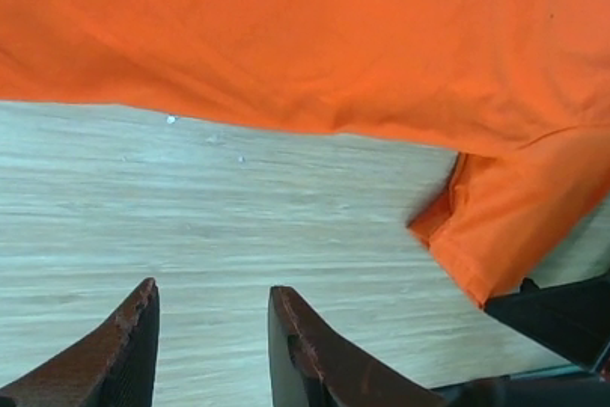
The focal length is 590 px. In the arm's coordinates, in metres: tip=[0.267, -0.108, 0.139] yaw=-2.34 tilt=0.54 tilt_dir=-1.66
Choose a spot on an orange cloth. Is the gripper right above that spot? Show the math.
Orange cloth: at (497, 6)
Where the gripper would land: (89, 115)
Gap right in the image: about 0.215 m
Gap up in the image: about 0.028 m
Image right, in the arm's axes = (cos(yaw), sin(yaw)) = (cos(-2.34), sin(-2.34)) = (-0.696, -0.718)
Image up, in the arm's axes = (-sin(yaw), cos(yaw)) = (0.718, -0.696)
Move = gap right * image right + gap up * image up = 0.215 * (-0.696, -0.718) + 0.028 * (0.718, -0.696) = (-0.130, -0.174) m
Goal = tip + move = (0.267, -0.108) + (-0.130, -0.174) = (0.137, -0.282) m
Length of the move = sqrt((-0.130)^2 + (-0.174)^2) = 0.217 m
Lined up (within 0.02 m)? 0.217 >= 0.02, so no
